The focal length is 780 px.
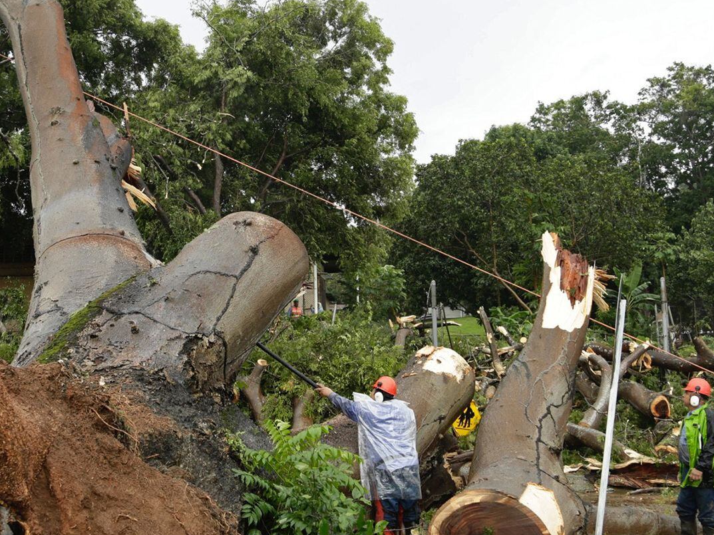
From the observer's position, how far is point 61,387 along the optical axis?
249 centimetres

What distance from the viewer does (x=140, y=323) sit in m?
3.17

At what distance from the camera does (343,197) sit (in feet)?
58.9

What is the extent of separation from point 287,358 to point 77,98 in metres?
4.62

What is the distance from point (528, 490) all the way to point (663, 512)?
252 centimetres

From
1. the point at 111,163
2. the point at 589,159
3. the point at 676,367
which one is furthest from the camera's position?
the point at 589,159

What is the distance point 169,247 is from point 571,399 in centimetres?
1017

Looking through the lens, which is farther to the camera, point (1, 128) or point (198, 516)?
point (1, 128)

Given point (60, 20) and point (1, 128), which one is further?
point (1, 128)

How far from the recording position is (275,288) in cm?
350

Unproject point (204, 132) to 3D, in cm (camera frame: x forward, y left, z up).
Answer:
(1464, 289, 255)

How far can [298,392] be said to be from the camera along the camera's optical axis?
7971 mm

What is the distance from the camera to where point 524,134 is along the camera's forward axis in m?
34.8

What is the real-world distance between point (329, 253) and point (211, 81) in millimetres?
5287

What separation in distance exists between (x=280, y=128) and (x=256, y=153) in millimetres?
756

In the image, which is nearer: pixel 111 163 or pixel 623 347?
pixel 111 163

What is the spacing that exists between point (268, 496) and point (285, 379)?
5142 millimetres

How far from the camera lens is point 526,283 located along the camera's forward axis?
22.8m

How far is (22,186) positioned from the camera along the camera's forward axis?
51.1ft

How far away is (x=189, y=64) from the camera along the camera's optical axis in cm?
1558

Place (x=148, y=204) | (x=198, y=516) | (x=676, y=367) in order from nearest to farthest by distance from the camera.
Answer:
1. (x=198, y=516)
2. (x=148, y=204)
3. (x=676, y=367)

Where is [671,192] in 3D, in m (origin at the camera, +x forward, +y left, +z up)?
(33.22, -13.06, 3.12)

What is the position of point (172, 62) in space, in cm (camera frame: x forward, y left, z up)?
(1585, 380, 421)
